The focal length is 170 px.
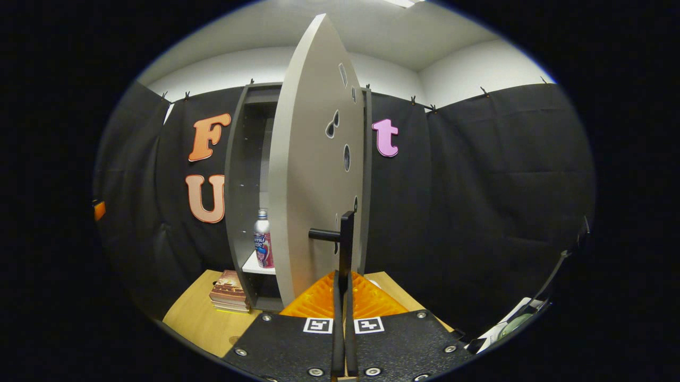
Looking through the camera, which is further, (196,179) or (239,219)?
(196,179)

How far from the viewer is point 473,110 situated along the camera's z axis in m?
0.76

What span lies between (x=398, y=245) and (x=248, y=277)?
983 mm

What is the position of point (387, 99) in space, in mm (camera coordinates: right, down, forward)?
(346, -824, 1079)

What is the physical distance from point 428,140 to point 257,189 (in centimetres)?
122.3

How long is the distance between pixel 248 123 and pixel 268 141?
21.9cm

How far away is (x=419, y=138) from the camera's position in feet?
3.70

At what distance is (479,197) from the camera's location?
0.78m

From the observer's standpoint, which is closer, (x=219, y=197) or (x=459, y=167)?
(x=219, y=197)

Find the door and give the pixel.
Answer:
(313, 175)

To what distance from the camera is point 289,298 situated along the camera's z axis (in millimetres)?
109

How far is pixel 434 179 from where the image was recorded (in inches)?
44.84

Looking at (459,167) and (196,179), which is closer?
(196,179)

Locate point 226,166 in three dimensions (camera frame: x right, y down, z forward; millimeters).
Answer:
(-314, -87, 380)

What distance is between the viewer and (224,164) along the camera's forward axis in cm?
79.2

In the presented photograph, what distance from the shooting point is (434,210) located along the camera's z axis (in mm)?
1123

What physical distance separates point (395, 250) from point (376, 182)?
56.5cm

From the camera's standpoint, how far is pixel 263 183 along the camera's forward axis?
2.273 feet

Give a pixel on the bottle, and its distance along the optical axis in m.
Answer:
(262, 239), 0.455 m
